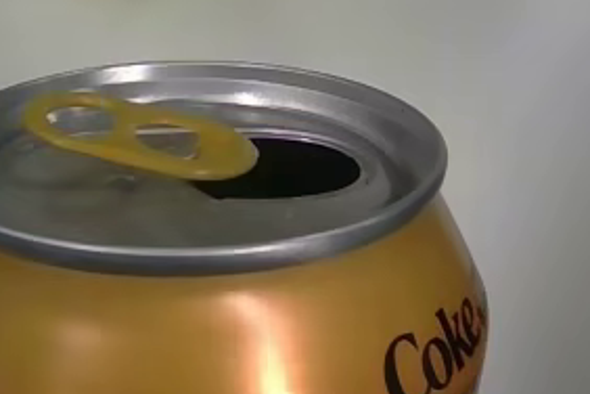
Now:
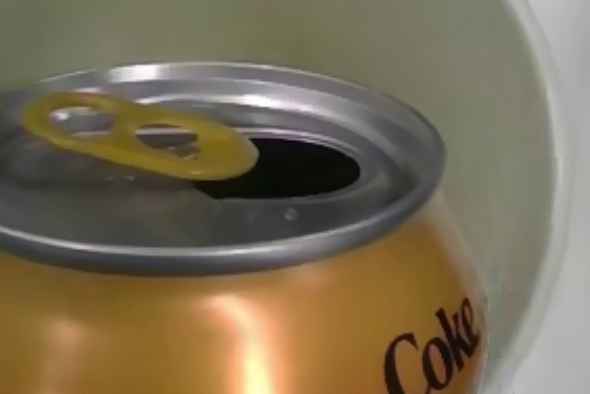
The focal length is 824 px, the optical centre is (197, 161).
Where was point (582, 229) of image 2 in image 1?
out of view
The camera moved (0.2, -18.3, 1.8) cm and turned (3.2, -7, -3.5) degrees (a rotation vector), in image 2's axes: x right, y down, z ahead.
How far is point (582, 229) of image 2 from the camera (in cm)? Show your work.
Same point in image 1: out of view, so can't triangulate
Estimated depth ≈ 46.6 cm
